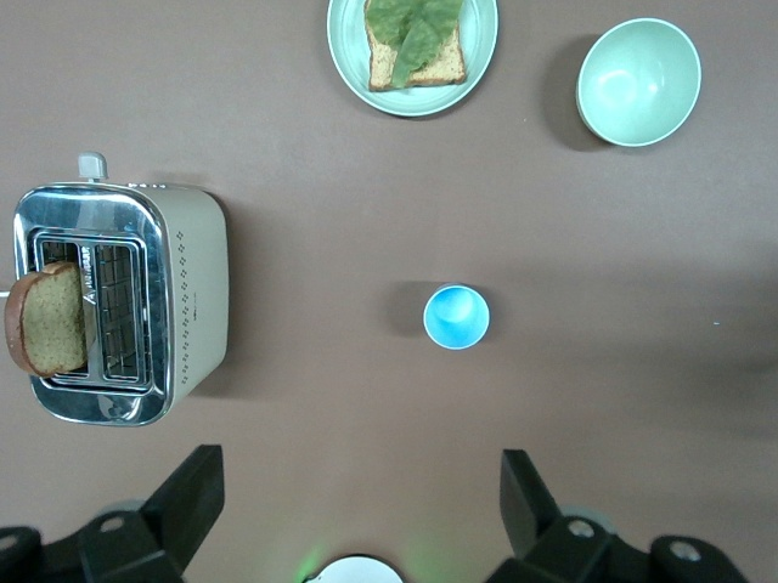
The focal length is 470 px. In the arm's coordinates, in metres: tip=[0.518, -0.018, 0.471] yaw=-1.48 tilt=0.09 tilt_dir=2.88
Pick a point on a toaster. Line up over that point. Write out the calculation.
Toaster: at (147, 243)
Going straight down, the gripper lands at: (396, 282)
Gap right in the picture ≈ -0.236 m
Gap up in the picture ≈ 0.068 m
Picture right, in the arm's axes = (cos(yaw), sin(yaw)) = (cos(-1.48), sin(-1.48)) = (0.091, -0.996)
Picture up, in the arm's axes = (-sin(yaw), cos(yaw)) = (0.996, 0.091)
Move = gap right * picture right + gap up * picture up = -0.236 * (0.091, -0.996) + 0.068 * (0.996, 0.091) = (0.046, 0.241) m
Goal = tip + move = (0.518, -0.018) + (0.046, 0.241) = (0.564, 0.223) m
Length of the move = sqrt(0.046^2 + 0.241^2) = 0.245 m
Lined up to begin with (within 0.02 m)? 0.245 >= 0.02, so no
